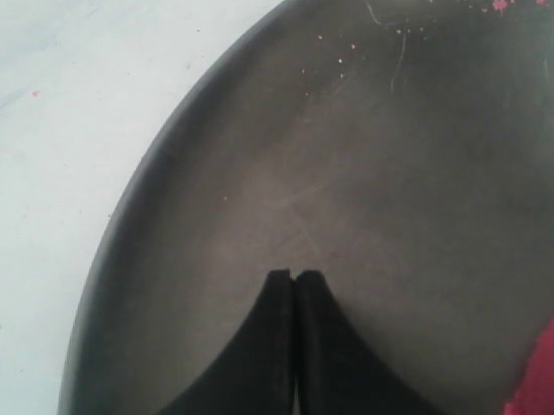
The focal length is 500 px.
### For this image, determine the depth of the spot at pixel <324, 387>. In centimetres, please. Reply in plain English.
In this image, the depth of the spot at pixel <324, 387> is roughly 7 centimetres.

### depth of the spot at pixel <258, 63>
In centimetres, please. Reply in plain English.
The spot at pixel <258, 63> is at a depth of 16 centimetres.

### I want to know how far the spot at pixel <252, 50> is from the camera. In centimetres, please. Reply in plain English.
Relative to the camera, the spot at pixel <252, 50> sits at a depth of 16 centimetres.

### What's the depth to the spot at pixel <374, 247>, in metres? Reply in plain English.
The distance between the lens and the spot at pixel <374, 247> is 0.14 metres.

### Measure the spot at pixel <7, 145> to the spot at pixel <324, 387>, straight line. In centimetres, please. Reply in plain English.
A string stretched from the spot at pixel <7, 145> to the spot at pixel <324, 387> would measure 17 centimetres.

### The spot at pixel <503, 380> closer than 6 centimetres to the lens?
No.

